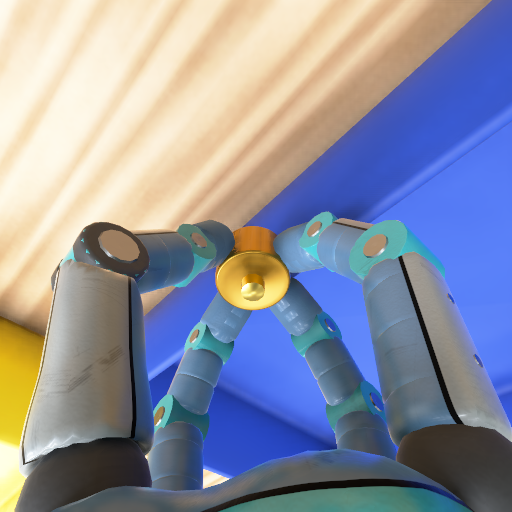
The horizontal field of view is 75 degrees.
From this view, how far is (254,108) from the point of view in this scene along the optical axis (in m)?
0.19

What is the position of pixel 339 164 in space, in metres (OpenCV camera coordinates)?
(0.040, -0.043, 0.157)

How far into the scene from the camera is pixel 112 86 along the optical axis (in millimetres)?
187

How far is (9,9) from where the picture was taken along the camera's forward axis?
167 millimetres

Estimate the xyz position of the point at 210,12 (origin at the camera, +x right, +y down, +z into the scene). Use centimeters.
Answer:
(-2.3, -12.4, 16.9)

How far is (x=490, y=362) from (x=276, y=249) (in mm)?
280

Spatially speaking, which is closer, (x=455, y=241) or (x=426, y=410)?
(x=426, y=410)

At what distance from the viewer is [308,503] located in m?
0.03

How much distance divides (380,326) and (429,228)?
175mm

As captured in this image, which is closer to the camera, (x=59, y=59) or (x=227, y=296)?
(x=227, y=296)

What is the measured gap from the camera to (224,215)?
0.23 meters

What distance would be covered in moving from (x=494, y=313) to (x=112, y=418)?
0.943 feet

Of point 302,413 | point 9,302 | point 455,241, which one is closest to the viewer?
point 455,241

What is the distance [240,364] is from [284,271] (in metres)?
0.22

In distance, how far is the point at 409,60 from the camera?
0.18 m

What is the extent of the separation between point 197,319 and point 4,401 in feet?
0.59

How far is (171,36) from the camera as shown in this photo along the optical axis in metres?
0.17

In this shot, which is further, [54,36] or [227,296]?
[54,36]

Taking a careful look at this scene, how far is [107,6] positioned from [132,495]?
20.9 centimetres

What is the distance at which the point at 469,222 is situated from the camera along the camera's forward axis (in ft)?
0.67

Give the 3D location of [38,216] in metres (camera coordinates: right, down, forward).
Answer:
(-0.152, -0.028, 0.231)

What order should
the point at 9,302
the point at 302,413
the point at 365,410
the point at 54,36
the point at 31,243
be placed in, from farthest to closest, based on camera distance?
the point at 302,413 > the point at 9,302 > the point at 31,243 > the point at 54,36 > the point at 365,410

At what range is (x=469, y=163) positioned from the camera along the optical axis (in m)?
0.18
